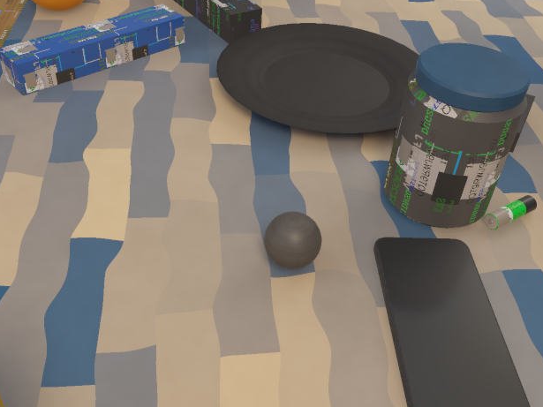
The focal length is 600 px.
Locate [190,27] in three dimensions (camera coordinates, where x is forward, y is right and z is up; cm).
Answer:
(75.2, -10.2, 22.2)

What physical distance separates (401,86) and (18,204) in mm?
406

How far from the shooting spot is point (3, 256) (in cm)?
44.3

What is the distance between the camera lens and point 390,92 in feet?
2.13

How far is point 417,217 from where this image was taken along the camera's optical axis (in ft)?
1.60

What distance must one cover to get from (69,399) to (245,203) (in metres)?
0.21

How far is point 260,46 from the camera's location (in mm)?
699

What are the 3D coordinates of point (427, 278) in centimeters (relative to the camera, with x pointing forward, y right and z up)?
(43.9, 11.5, -5.5)

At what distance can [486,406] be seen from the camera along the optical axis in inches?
14.26

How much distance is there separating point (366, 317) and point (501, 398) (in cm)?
10.0

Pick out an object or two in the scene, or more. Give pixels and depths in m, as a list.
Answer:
- plate (319,76): 0.669 m
- ball (292,240): 0.421 m
- box (90,48): 0.633 m

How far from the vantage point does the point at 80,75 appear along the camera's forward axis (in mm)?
642

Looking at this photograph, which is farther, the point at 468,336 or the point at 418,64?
the point at 418,64

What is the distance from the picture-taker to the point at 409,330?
402 millimetres

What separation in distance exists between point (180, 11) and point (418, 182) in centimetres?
46.0

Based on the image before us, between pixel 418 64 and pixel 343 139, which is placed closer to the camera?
pixel 418 64

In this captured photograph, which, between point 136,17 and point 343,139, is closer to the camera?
point 343,139

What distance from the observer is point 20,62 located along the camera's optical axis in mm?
590
